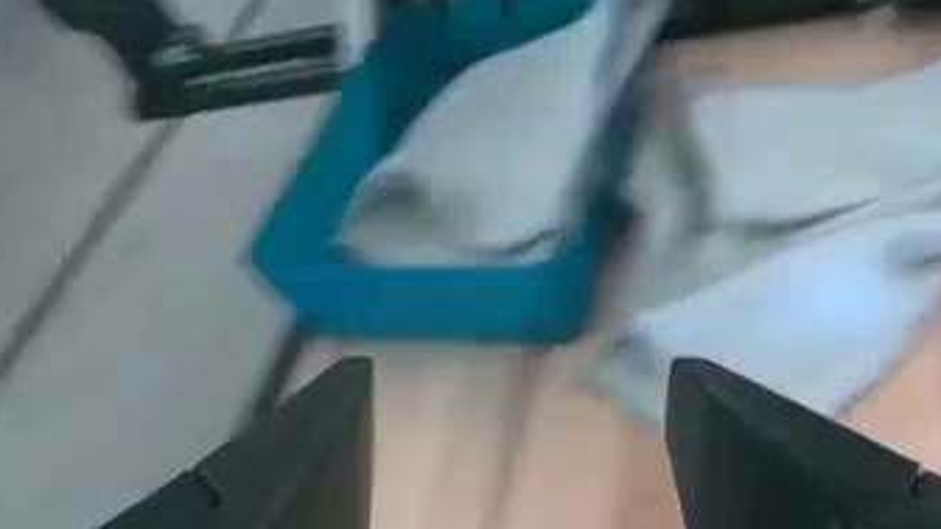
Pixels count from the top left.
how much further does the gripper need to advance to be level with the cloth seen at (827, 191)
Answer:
32.3cm
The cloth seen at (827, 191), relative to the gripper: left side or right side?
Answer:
right
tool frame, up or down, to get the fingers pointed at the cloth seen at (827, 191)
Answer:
down
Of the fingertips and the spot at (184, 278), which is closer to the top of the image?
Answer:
the spot at (184, 278)
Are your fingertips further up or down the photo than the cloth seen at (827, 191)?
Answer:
down
